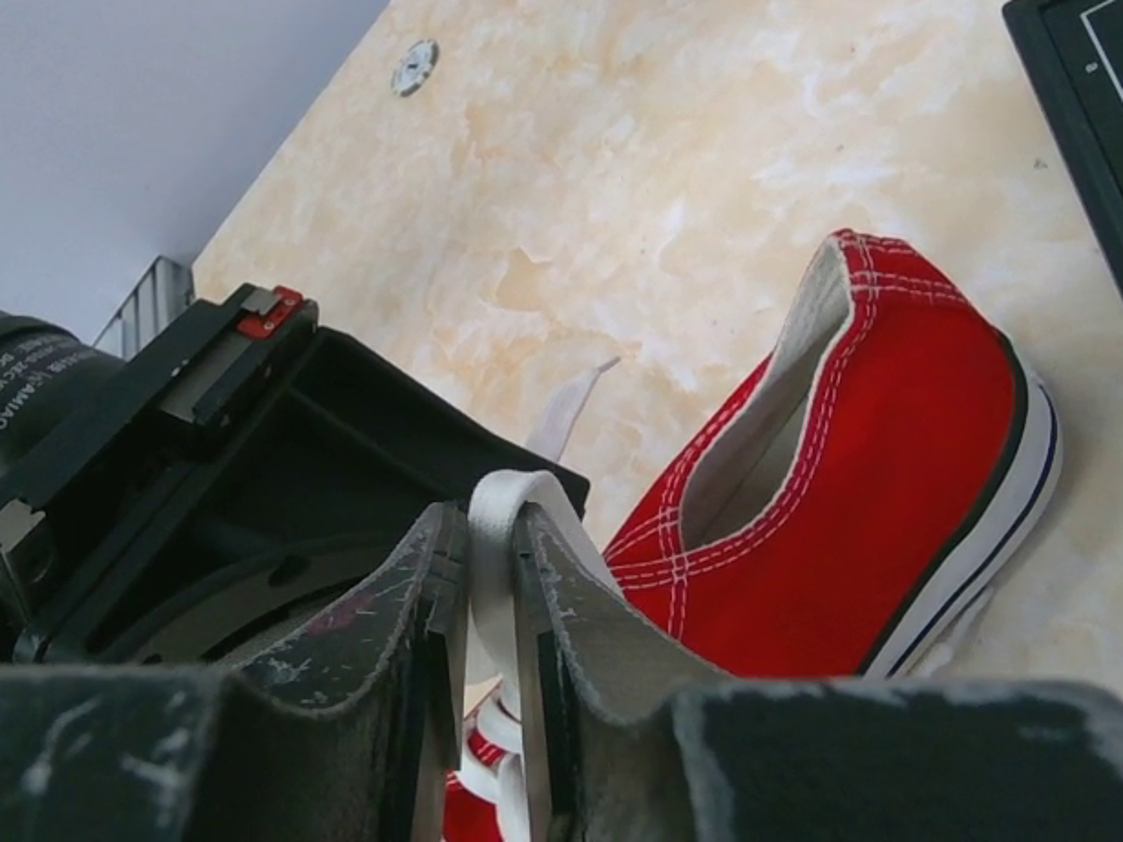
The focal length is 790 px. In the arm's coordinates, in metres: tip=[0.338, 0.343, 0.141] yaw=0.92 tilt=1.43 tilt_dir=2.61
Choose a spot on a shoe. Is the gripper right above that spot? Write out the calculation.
Shoe: pixel (811, 548)
Spot straight below the gripper: (486, 517)
Offset right in the image ≈ 0.036 m
Offset up in the image ≈ 0.006 m (measured in the arm's xy plane; from this camera angle, the point appears below the landing spot)
Image right, in the arm's axes = (cos(yaw), sin(yaw)) = (cos(0.92), sin(0.92)) = (0.606, 0.796)
Image up, in the arm's axes = (-sin(yaw), cos(yaw)) = (-0.796, 0.606)
Move = offset right × image right + offset up × image up = 0.036 × (0.606, 0.796) + 0.006 × (-0.796, 0.606) = (0.017, 0.032) m
Goal = tip + move = (0.338, 0.343) + (0.017, 0.032) = (0.355, 0.375) m
Length of the move = √(0.017² + 0.032²) = 0.036 m
Lined up (within 0.02 m)? 0.036 ≥ 0.02, so no
